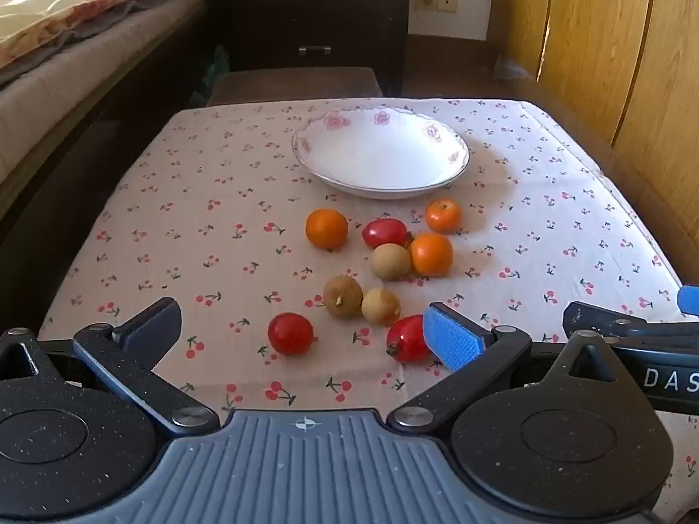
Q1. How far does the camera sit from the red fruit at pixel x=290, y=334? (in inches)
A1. 9.0 in from the camera.

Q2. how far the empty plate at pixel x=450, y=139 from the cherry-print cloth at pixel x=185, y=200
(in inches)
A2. About 11.6 in.

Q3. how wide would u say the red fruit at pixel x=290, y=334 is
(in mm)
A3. I'd say 29 mm.

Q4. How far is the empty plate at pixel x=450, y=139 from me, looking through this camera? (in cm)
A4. Approximately 39.9 cm.

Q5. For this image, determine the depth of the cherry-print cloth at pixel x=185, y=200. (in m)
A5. The depth is 0.368 m.

